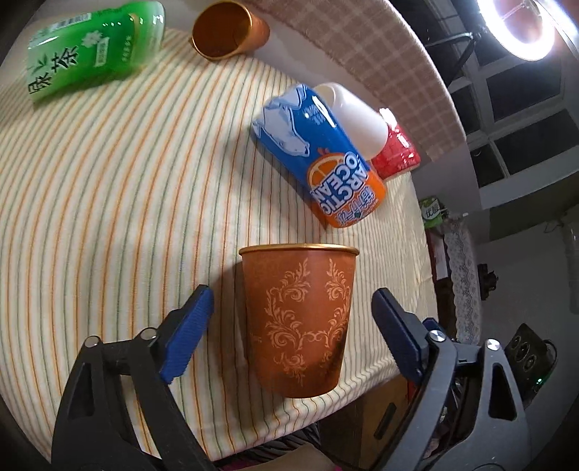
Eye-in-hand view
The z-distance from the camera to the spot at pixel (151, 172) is 12.3 centimetres.
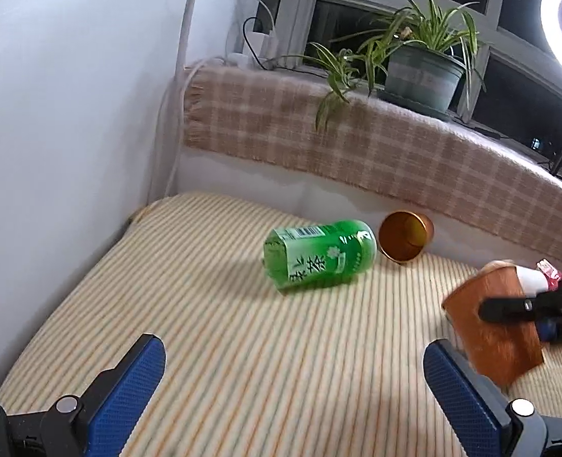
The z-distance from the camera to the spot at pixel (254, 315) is 28.8 centimetres.
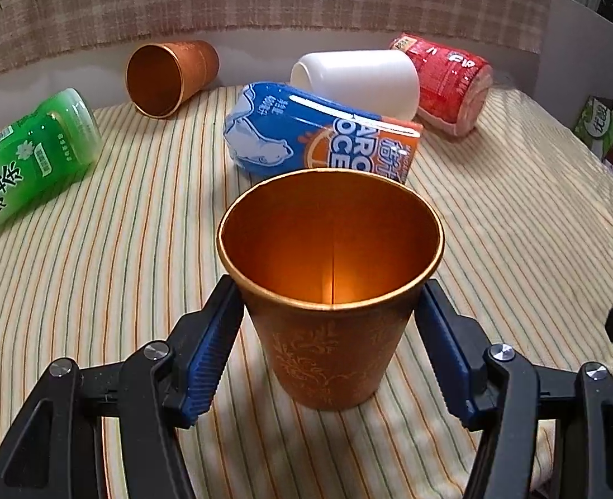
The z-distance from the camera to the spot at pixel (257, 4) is 29.0 centimetres.
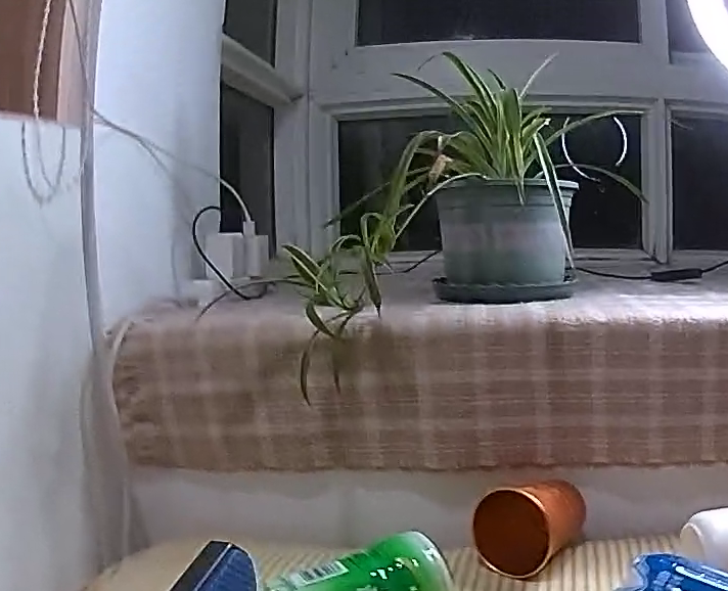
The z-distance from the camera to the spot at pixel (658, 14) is 110.8 centimetres.
